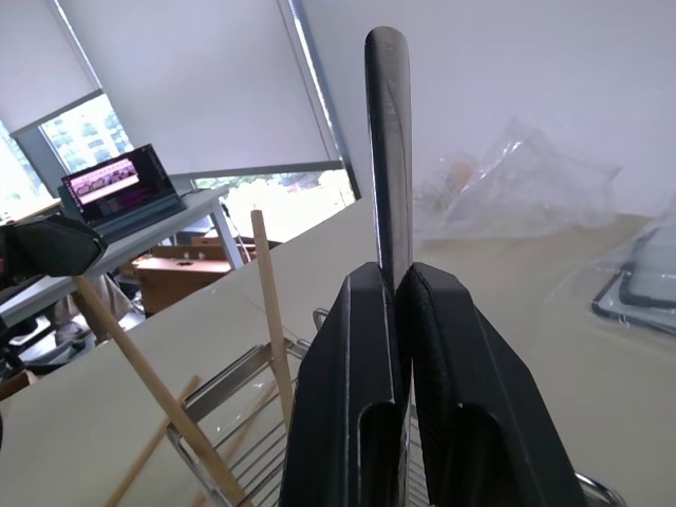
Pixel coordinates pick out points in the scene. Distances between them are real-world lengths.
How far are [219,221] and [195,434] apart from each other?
1264 millimetres

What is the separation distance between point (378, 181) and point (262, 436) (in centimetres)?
34.6

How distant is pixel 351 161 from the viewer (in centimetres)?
113.7

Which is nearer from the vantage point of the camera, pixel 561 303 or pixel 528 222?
pixel 561 303

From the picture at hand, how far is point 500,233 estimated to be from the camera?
536mm

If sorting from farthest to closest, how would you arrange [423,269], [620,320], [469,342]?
[620,320], [423,269], [469,342]

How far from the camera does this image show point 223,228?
1435 mm

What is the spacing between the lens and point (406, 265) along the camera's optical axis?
89mm

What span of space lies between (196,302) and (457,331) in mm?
643

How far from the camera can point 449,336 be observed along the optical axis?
6.7cm

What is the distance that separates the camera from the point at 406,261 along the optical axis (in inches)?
3.52

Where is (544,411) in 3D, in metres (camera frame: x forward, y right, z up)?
(0.061, 0.031, -0.023)

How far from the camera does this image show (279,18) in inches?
41.54

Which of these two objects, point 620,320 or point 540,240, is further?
point 540,240

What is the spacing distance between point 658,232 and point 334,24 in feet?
2.438

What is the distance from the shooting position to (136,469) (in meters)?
0.387

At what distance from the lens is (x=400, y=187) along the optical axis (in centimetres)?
9.1

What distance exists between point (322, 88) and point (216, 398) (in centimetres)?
95.1

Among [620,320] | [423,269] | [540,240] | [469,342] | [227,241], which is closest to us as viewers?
[469,342]

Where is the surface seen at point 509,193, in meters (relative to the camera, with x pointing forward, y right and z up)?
(0.536, 0.228, 0.077)

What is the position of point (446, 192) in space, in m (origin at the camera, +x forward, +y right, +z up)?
(0.602, 0.164, 0.087)

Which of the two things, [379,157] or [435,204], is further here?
[435,204]

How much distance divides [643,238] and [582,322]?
0.458 ft
